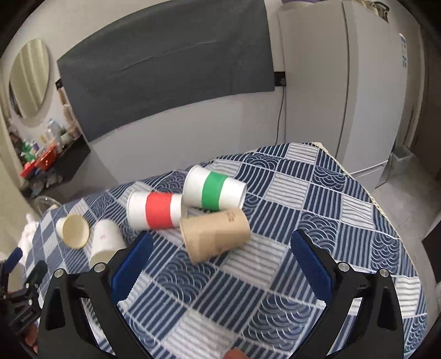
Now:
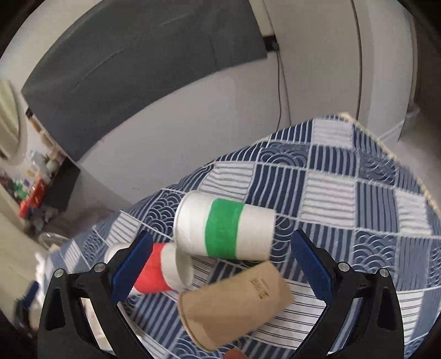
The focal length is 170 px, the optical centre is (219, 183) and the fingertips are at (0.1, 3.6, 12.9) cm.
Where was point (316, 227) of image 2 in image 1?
[273, 204]
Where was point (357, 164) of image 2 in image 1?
[312, 173]
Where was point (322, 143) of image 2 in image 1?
[292, 158]
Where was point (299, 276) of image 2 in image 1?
[257, 230]
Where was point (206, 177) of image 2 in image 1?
[206, 167]
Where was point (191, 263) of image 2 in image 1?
[187, 211]
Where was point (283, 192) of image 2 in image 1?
[256, 182]
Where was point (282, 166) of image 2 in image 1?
[258, 166]
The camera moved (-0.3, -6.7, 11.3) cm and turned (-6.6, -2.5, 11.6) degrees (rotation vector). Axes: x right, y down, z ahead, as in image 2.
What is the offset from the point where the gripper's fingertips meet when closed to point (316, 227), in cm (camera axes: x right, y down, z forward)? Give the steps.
Same point in image 1: (273, 204)
Lens distortion: too large to triangulate
Depth ≈ 16.8 cm
Right of the camera ≈ 11.1 cm
Down from the camera ≈ 5.1 cm
From the fingertips = (right, down, depth) − fingertips = (11.1, 5.1, 16.8) − (0.1, 3.6, 12.9) = (11.0, 1.5, 3.9) cm
Would the fingertips close on that exact spot? no
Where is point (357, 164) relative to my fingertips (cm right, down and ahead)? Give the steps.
Same point in image 1: (312, 173)
Lens distortion: too large to triangulate
Depth ≈ 18.5 cm
Right of the camera ≈ 20.0 cm
Down from the camera ≈ -2.7 cm
From the fingertips = (right, down, depth) − fingertips = (20.0, -2.7, 18.5) − (0.1, 3.6, 12.9) = (19.9, -6.3, 5.6) cm
Would the fingertips close on that exact spot? no
